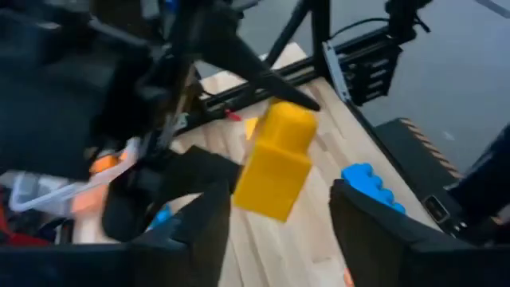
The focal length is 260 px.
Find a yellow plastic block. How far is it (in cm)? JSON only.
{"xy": [279, 163], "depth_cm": 12.6}
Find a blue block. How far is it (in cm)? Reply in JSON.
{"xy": [358, 175], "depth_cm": 50.3}
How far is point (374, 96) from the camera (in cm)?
83.5
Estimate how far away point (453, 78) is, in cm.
167.4
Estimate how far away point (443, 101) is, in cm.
159.3
